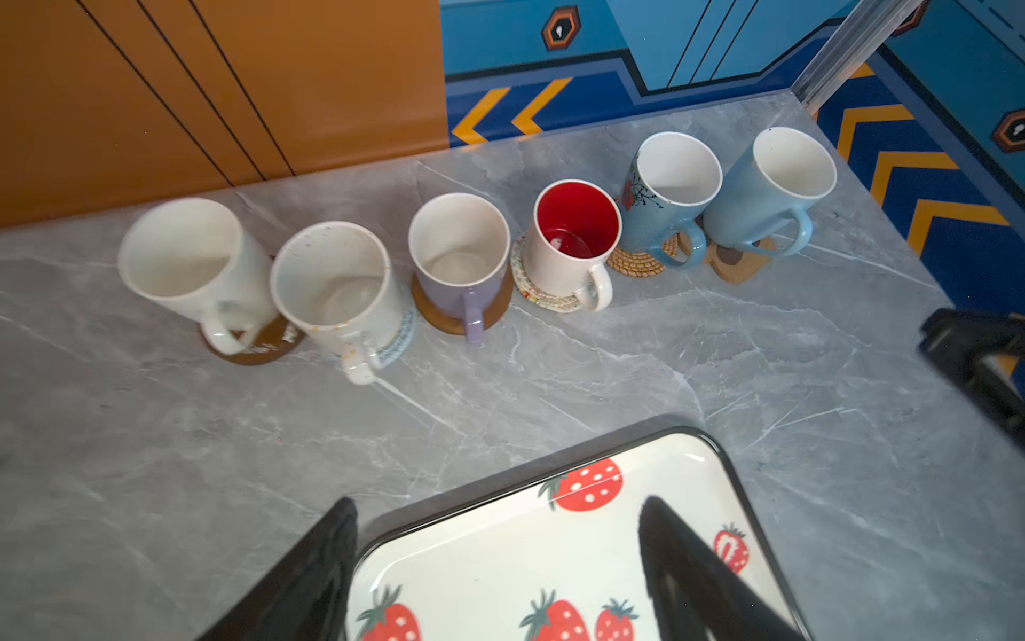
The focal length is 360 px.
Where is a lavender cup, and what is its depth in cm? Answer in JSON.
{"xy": [457, 228], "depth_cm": 36.5}
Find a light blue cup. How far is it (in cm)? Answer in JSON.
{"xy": [766, 183], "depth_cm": 33.9}
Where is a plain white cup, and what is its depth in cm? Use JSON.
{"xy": [194, 261], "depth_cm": 31.2}
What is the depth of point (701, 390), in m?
0.377
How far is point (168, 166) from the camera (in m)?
0.402
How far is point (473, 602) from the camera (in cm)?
29.6
